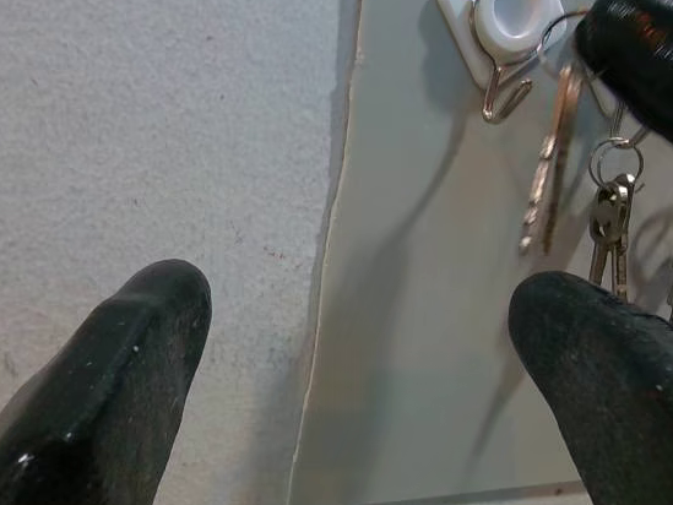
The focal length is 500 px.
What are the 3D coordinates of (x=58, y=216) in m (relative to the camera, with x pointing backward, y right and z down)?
(-0.152, -0.087, -0.011)

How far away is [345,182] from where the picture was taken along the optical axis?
17.7cm

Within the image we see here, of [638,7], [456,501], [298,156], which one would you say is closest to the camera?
[638,7]

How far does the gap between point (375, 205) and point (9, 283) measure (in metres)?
0.123

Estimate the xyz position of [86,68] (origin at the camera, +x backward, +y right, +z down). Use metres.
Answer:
(-0.144, -0.074, -0.055)

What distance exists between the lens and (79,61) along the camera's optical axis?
143mm

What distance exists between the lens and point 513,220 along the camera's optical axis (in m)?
0.200

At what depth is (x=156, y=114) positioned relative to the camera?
6.02 inches

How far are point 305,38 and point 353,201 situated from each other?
2.25 inches

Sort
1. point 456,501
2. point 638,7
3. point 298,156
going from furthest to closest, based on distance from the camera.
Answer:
1. point 456,501
2. point 298,156
3. point 638,7

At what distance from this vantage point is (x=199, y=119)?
0.157 m

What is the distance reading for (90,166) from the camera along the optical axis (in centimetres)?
15.1

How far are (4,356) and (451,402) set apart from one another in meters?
0.172

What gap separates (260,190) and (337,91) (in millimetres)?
43

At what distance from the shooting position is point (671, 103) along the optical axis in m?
0.131

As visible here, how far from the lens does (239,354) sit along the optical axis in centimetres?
18.4

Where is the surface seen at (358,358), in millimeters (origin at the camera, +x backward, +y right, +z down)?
(-198, 9, 42)

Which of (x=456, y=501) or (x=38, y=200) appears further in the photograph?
(x=456, y=501)

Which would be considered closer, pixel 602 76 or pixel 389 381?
pixel 602 76

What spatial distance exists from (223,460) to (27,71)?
0.151 m

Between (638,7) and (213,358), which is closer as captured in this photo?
(638,7)

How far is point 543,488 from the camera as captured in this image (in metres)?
0.253

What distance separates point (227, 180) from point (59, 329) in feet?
0.241
